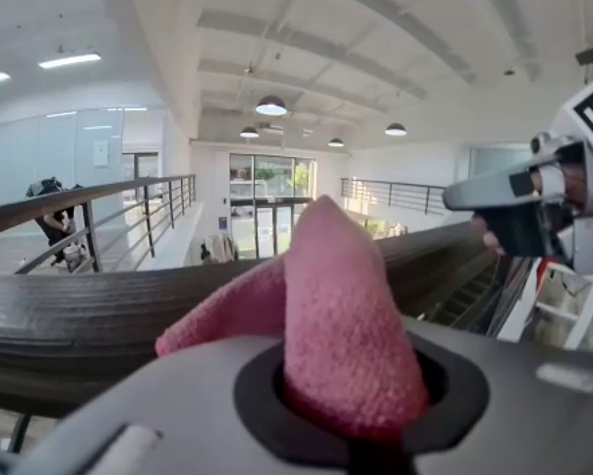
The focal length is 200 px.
### Which is nearer in depth, the surface at (235, 238) or the surface at (240, 105)? Answer in JSON.
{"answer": "surface at (240, 105)"}

### For this image, determine the depth of the surface at (381, 99). I need it in feet. Answer in JSON.
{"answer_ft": 15.5}

### So how far away from us is the surface at (329, 65) in this picture, in feet? Answer in JSON.
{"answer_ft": 11.2}

